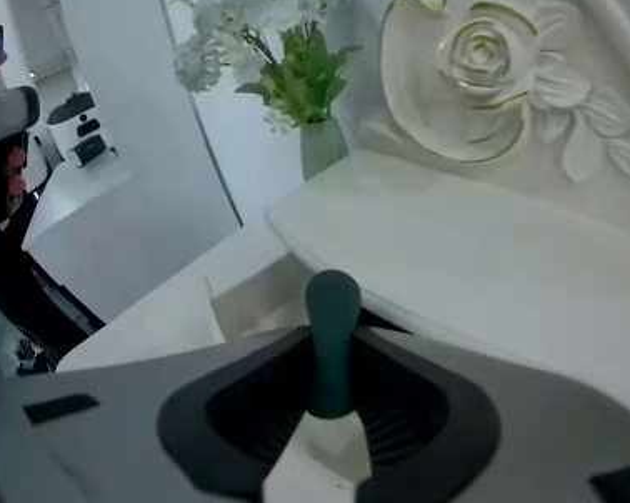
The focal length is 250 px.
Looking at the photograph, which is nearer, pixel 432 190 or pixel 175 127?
pixel 432 190

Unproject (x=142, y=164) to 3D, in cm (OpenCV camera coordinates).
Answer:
(-48.0, -22.2, 59.3)

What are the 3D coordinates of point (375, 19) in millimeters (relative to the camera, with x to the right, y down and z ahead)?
(57, -219, 172)

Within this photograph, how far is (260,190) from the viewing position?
2.022ft

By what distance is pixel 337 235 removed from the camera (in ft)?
0.554

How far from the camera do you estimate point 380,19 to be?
16.9 centimetres

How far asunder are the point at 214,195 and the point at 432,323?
81.1 cm

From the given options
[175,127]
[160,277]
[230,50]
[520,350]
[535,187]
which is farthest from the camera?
[160,277]

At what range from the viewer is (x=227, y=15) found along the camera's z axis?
0.110 m

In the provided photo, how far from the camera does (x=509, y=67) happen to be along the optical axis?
0.091 metres

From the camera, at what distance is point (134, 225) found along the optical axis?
0.660 meters

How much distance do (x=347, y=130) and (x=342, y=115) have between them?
20 millimetres

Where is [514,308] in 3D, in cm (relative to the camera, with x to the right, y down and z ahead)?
(9.8, 3.3, 10.7)

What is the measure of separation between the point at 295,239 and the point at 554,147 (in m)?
0.189

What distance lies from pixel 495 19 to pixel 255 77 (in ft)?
0.506

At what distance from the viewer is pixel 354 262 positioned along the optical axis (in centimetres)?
15.0

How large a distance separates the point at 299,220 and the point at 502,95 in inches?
6.30

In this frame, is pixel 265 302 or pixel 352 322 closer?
pixel 352 322

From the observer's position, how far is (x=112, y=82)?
17.10 inches

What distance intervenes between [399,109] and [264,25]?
123 mm

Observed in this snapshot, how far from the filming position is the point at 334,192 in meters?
0.203

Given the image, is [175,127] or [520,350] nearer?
[520,350]

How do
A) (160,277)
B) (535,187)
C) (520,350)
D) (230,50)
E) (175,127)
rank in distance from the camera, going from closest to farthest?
(520,350), (230,50), (535,187), (175,127), (160,277)
